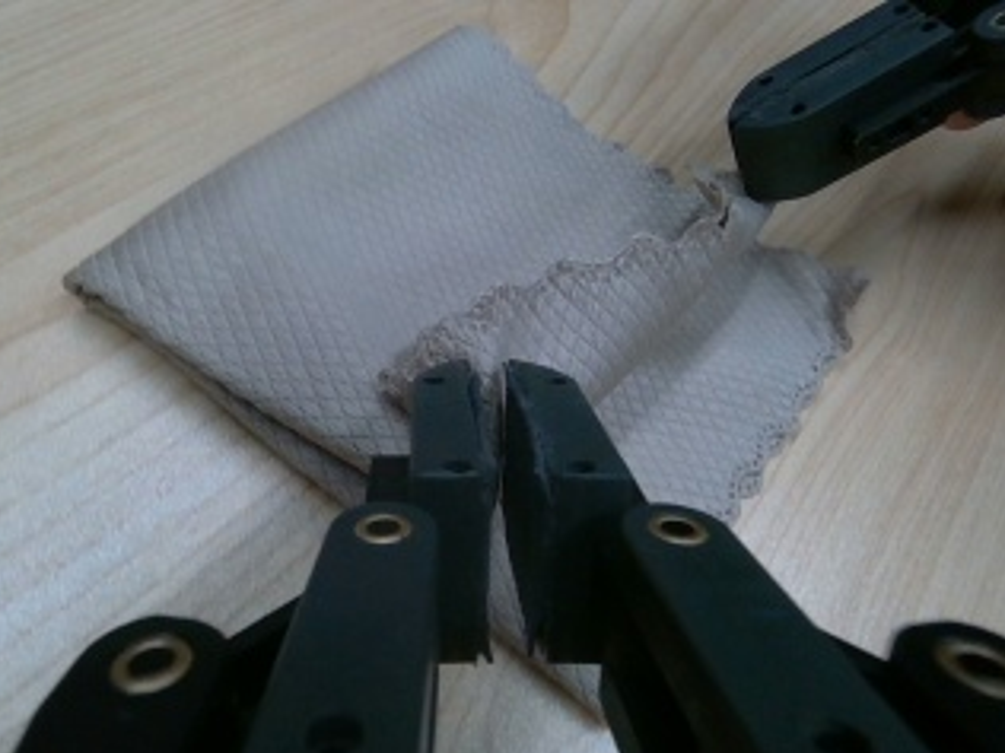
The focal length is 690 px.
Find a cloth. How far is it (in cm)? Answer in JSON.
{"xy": [430, 230], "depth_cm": 14.9}
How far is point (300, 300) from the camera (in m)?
0.12
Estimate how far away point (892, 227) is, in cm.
19.2
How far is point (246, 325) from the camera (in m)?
0.12
